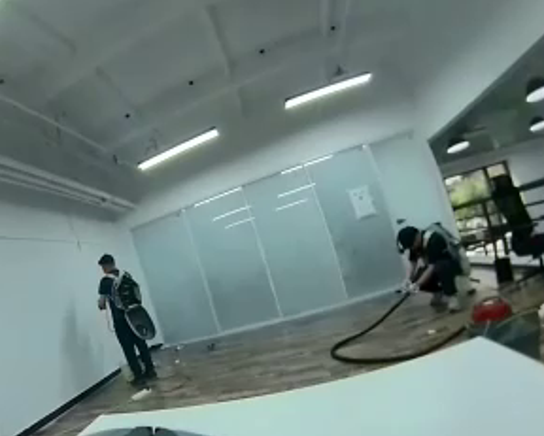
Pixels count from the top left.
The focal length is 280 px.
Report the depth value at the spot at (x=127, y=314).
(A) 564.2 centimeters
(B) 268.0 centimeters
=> B
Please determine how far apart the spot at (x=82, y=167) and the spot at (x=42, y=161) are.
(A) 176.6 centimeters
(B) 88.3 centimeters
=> B
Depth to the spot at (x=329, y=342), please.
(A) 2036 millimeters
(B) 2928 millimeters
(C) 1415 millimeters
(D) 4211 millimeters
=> B
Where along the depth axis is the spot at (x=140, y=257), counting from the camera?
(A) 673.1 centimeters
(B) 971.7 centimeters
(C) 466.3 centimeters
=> C
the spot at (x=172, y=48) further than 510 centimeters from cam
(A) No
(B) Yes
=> A
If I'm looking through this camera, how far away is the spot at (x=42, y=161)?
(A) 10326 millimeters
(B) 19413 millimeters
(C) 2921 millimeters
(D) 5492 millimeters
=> C
